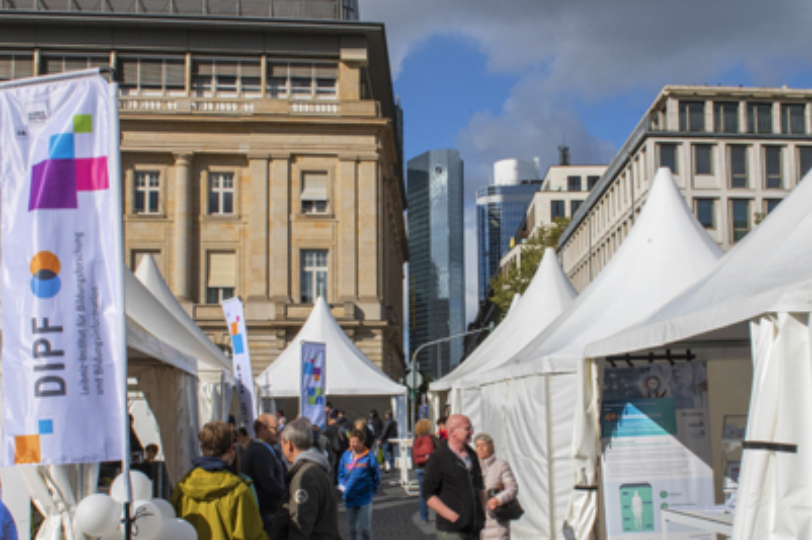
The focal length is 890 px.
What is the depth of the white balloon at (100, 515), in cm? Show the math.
Edges: (74, 515), (120, 515)
Real span ≈ 22.6 cm
Span in pixels = 120 - 74 = 46 px
Distance from the camera = focal length · real span / span in pixels = 890 · 22.6 / 46 = 437.3 cm
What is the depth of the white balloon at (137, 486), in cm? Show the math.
Edges: (110, 488), (152, 488)
Real span ≈ 28.7 cm
Span in pixels = 152 - 110 = 42 px
Distance from the camera = focal length · real span / span in pixels = 890 · 28.7 / 42 = 608.2 cm
